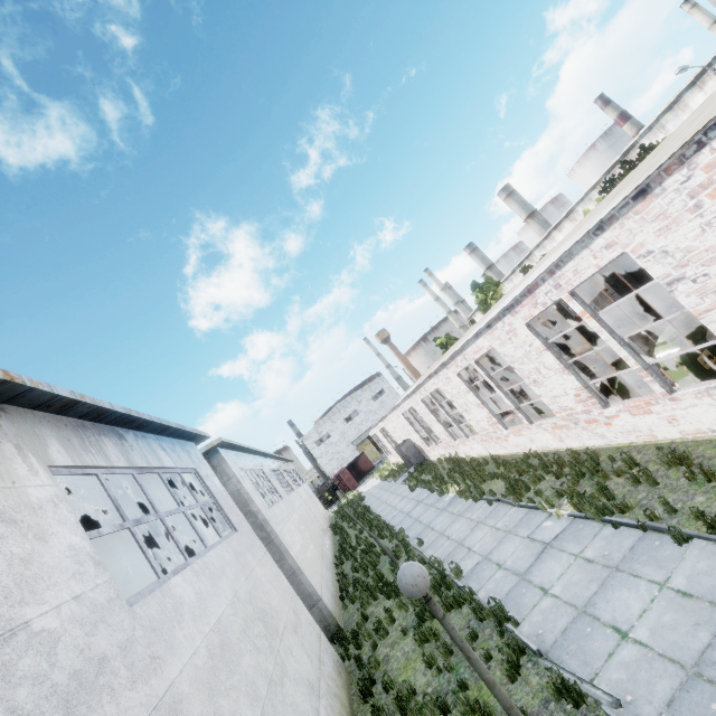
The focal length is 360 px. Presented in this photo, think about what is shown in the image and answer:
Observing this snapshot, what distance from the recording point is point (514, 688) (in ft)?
19.4

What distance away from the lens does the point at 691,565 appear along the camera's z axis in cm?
552

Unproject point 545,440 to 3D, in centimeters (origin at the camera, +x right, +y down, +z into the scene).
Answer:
(694, 305, 1327)

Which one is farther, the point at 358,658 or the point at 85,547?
the point at 358,658

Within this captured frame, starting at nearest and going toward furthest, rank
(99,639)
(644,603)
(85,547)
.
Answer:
(99,639)
(85,547)
(644,603)

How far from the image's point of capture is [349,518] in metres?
29.8

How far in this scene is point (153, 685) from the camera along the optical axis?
3.83 metres

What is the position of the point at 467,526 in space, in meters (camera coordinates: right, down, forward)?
(3.87, 5.97, 12.69)

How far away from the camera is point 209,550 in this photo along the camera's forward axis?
291 inches

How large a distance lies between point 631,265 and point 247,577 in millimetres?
22946

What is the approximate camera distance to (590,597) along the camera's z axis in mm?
6391

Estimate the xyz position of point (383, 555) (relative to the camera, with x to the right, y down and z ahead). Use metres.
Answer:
(1.16, 9.14, 16.56)

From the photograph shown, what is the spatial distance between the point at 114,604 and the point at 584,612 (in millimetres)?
7221

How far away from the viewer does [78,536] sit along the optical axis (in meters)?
4.30

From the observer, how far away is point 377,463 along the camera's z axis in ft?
184

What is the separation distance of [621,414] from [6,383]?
12.5m

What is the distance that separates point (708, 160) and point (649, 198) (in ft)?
2.95

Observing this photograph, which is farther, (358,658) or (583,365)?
(583,365)

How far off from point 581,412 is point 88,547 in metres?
11.9

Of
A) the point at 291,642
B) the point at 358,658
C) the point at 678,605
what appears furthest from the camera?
the point at 358,658

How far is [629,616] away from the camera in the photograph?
5.57 meters

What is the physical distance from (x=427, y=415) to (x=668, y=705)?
1817 cm

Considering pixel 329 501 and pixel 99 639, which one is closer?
pixel 99 639
